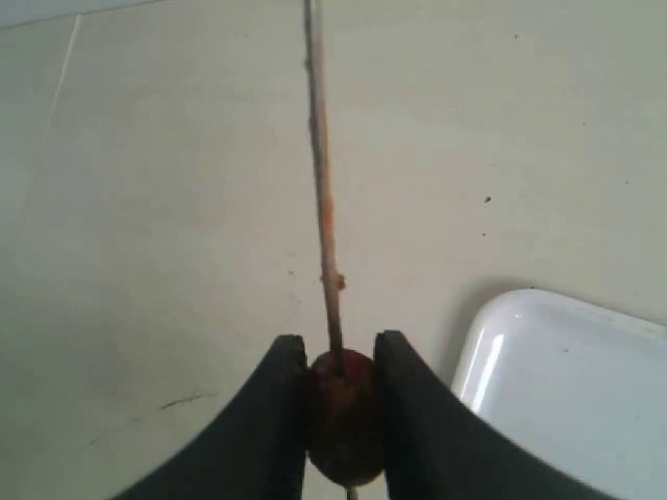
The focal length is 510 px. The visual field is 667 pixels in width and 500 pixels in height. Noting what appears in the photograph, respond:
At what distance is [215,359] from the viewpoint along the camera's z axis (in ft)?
1.271

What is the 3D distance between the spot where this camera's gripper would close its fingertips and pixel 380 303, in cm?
19.4

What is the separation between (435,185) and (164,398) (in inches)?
10.83

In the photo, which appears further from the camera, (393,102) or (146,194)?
(146,194)

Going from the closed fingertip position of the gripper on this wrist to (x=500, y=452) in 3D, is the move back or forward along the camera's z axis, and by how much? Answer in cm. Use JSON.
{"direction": "back", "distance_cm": 5.0}

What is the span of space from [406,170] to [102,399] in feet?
1.132

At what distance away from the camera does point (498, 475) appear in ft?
0.211

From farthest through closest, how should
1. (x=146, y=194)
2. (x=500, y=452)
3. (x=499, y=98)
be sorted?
(x=146, y=194), (x=499, y=98), (x=500, y=452)

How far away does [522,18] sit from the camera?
0.294 m

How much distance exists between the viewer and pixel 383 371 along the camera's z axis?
10.2 cm

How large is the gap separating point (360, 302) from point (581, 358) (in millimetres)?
127

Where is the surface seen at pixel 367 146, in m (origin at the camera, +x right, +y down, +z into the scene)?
(0.024, -0.055, 0.341)

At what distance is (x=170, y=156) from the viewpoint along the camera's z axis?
1.552ft

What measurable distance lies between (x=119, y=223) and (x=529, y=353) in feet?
1.308

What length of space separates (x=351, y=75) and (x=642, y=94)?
0.594ft

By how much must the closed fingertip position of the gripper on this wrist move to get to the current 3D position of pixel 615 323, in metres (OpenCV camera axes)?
(0.125, 0.008, 0.112)

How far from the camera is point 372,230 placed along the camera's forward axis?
325 mm

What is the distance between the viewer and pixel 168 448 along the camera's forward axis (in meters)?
0.400

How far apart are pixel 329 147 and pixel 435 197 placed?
93 millimetres

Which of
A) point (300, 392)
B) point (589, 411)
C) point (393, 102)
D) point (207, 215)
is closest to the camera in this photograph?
point (300, 392)

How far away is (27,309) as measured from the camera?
1.904 ft

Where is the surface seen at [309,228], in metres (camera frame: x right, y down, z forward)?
(-0.016, -0.001, 0.357)

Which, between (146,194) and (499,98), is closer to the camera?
(499,98)

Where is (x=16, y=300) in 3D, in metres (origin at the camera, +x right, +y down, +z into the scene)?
(-0.366, 0.083, 0.602)

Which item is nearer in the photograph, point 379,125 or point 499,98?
point 499,98

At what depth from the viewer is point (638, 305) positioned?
0.765 ft

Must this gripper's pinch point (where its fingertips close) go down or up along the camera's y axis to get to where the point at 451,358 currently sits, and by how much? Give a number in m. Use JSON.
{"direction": "down", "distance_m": 0.036}
